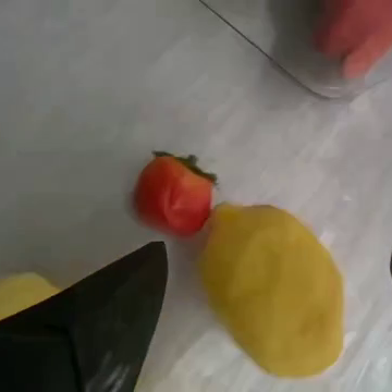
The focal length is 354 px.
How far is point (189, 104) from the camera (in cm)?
15.7
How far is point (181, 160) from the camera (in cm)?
15.3
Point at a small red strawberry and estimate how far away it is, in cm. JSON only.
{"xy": [175, 195], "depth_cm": 12.7}
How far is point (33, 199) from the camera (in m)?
0.140
